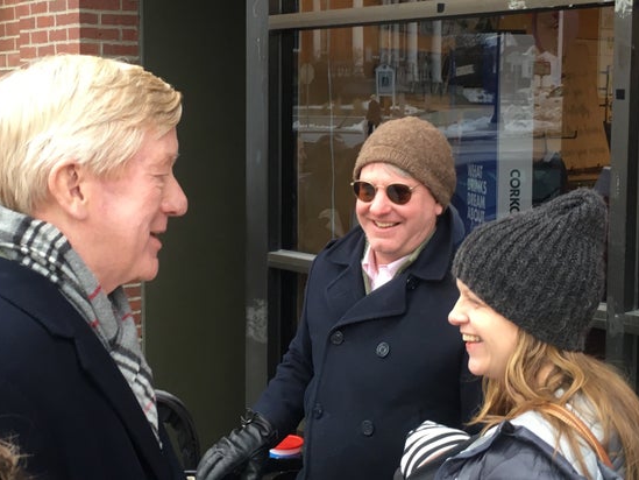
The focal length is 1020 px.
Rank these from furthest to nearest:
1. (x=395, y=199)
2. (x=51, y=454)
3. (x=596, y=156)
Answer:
(x=596, y=156) > (x=395, y=199) > (x=51, y=454)

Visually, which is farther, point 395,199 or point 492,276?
point 395,199

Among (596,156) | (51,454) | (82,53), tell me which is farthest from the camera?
(82,53)

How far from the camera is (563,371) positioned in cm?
213

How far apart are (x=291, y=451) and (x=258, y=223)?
1411 millimetres

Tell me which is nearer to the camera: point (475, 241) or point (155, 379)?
point (475, 241)

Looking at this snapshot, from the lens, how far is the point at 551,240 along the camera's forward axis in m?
2.17

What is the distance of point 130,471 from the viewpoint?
1.80 metres

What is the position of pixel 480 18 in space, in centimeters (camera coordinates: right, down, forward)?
(60, -82, 382)

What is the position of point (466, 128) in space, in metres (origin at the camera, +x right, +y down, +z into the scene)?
(0.58, -0.44, 4.05)

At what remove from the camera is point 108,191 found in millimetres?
1861

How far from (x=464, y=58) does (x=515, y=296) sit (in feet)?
6.69

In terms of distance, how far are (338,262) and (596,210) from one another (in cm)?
109

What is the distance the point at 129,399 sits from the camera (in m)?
1.84

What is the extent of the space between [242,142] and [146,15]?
86cm

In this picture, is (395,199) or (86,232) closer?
(86,232)

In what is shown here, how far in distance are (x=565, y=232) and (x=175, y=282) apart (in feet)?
11.6

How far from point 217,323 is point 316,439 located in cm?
274

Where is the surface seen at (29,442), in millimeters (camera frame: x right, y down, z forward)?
(-475, 331, 1658)

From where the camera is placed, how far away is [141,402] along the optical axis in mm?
1966

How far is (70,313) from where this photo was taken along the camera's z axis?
178cm

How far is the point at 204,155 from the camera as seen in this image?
215 inches

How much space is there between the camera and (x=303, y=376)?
322 cm
